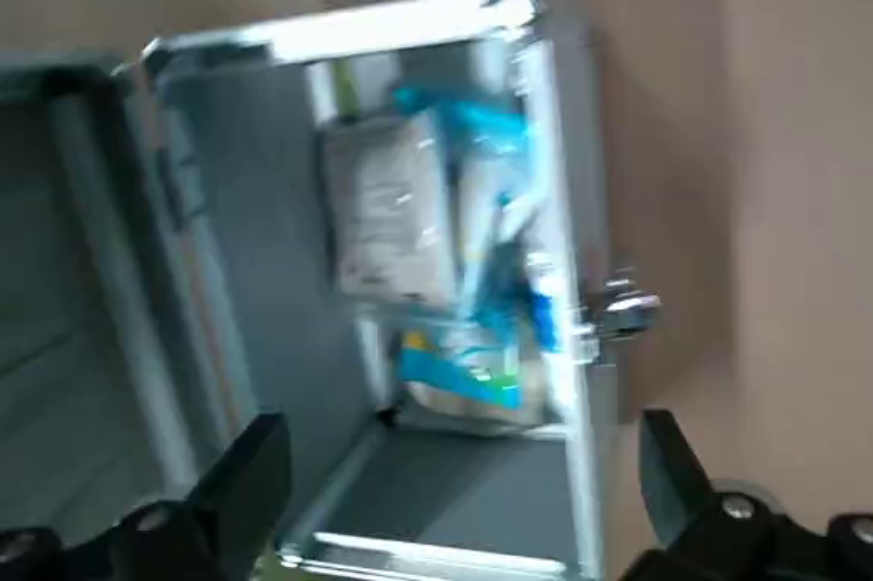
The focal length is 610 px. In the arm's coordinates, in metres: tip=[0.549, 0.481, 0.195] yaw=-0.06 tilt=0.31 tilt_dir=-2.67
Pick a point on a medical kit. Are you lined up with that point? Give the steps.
Medical kit: at (558, 299)
Where the gripper would land: (581, 212)
Offset right in the picture ≈ 0.009 m, after correcting for the viewing angle (in raw pixels, the point is left of the landing spot)
Offset up in the picture ≈ 0.002 m
Picture right, in the arm's axes = (cos(yaw), sin(yaw)) = (cos(-0.06), sin(-0.06)) = (0.998, -0.060)
Picture up, in the arm's axes = (-sin(yaw), cos(yaw)) = (0.060, 0.998)
Move = offset right · picture right + offset up · picture up = 0.009 · (0.998, -0.060) + 0.002 · (0.060, 0.998) = (0.009, 0.001) m
Goal = tip + move = (0.549, 0.481) + (0.009, 0.001) = (0.558, 0.482) m
Length of the move = √(0.009² + 0.001²) = 0.009 m
Lined up (within 0.02 m)? 0.009 < 0.02, so yes
